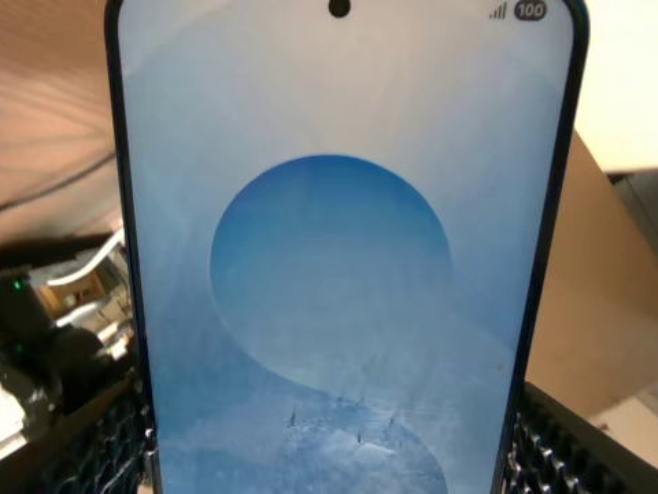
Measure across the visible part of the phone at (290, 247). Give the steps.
Physical size ≈ 7.4 cm
Opposite edges: (129, 247), (549, 247)
Apparent size = 549 - 129 = 420 px
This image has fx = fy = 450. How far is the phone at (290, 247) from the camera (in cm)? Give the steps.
Distance = focal length · physical size / apparent size = 450 · 7.4 / 420 = 7.9 cm
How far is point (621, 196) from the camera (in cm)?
87.6
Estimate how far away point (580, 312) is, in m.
0.876
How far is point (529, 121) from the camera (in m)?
0.071
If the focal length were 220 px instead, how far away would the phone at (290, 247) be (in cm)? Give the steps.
Distance = focal length · physical size / apparent size = 220 · 7.4 / 420 = 3.9 cm
